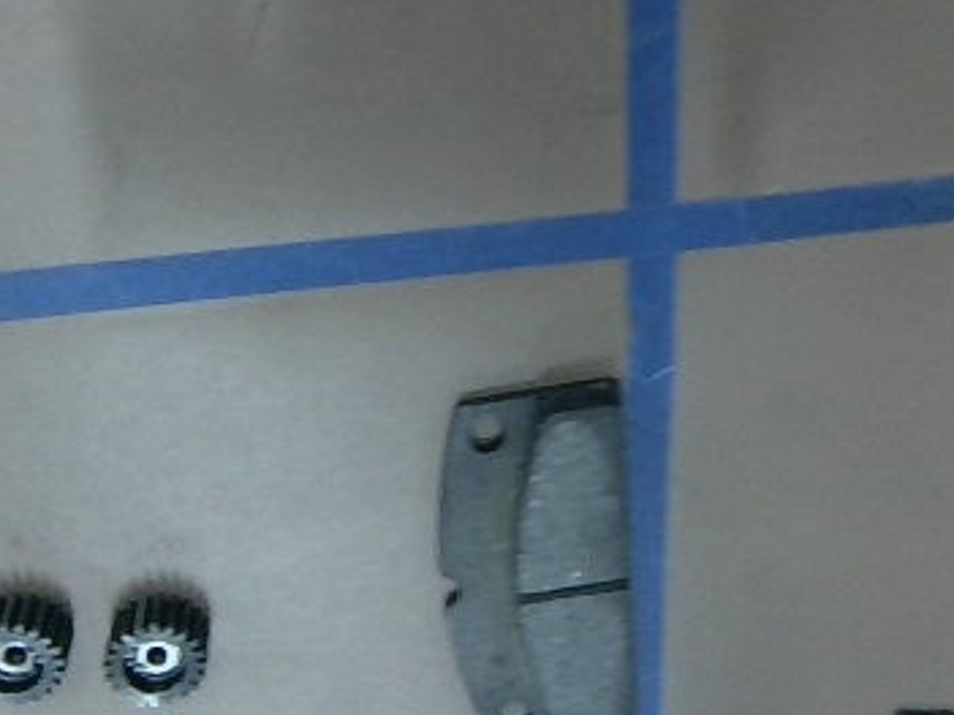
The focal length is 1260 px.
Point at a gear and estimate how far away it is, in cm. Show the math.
Position in the image: (23, 632)
Edges: (6, 703), (24, 593)
Size in pixels = √((24 - 6)² + (703 - 593)²) = 111 px
Physical size ≈ 2.3 cm
Distance from the camera = focal length × physical size / size in pixels = 1260 × 2.3 / 111 = 26.1 cm
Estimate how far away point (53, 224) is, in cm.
23.5
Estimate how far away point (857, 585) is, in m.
0.291
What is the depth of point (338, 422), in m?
0.259
